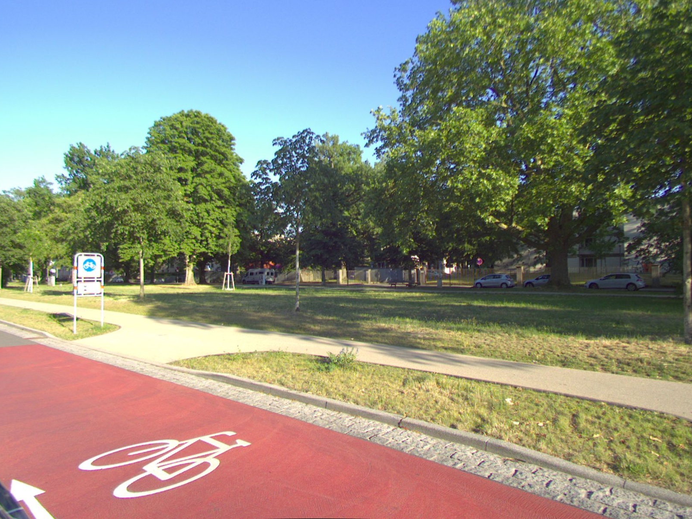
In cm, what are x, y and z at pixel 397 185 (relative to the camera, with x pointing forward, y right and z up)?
(2721, 317, 449)

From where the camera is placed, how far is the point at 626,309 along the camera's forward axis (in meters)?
14.8

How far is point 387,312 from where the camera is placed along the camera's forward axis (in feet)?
47.3

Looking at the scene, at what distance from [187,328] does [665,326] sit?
1177 centimetres

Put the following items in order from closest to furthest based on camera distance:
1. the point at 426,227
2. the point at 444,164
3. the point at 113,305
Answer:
the point at 113,305 < the point at 444,164 < the point at 426,227

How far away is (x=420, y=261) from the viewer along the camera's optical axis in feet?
123

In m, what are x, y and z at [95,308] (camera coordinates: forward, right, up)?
(19.16, -11.49, -2.19)

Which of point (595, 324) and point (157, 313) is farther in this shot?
point (157, 313)

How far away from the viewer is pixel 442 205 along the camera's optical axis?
23.8 meters

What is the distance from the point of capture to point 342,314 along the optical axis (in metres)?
13.4

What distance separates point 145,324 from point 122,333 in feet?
5.25

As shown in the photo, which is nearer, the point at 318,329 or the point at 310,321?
the point at 318,329

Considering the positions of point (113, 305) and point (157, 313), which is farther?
point (113, 305)

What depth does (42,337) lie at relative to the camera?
1157 centimetres

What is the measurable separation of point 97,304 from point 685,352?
72.5 feet

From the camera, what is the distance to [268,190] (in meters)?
13.5

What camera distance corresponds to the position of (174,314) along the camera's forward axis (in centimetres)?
1535

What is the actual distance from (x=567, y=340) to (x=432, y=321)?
3.88 m

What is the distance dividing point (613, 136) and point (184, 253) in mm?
45087

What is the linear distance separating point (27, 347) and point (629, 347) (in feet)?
40.1

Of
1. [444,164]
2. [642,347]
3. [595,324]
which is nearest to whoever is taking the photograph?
[642,347]

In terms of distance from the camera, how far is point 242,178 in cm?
4910

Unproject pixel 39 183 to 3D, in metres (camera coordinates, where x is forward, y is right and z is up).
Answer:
(68.72, -50.91, 12.33)
